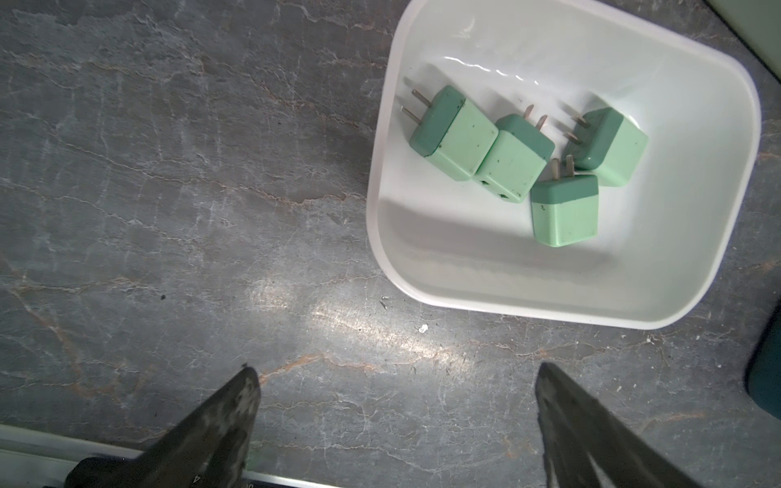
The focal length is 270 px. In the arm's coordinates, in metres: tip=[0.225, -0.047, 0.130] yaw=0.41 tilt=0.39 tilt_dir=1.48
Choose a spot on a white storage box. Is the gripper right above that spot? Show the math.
White storage box: at (634, 262)
Spot straight below the gripper: (362, 286)
Offset right in the picture ≈ 0.225 m
Offset up in the picture ≈ 0.013 m
Picture right, in the arm's axes = (cos(yaw), sin(yaw)) = (cos(0.41), sin(0.41)) = (0.917, 0.399)
Picture up, in the arm's axes = (-sin(yaw), cos(yaw)) = (-0.399, 0.917)
Move = offset right × picture right + offset up × picture up = 0.225 × (0.917, 0.399) + 0.013 × (-0.399, 0.917) = (0.201, 0.102) m
Goal = tip + move = (0.225, -0.047) + (0.201, 0.102) = (0.426, 0.055) m
Length of the move = √(0.201² + 0.102²) = 0.225 m
Lined up (within 0.02 m)? 0.225 ≥ 0.02, so no
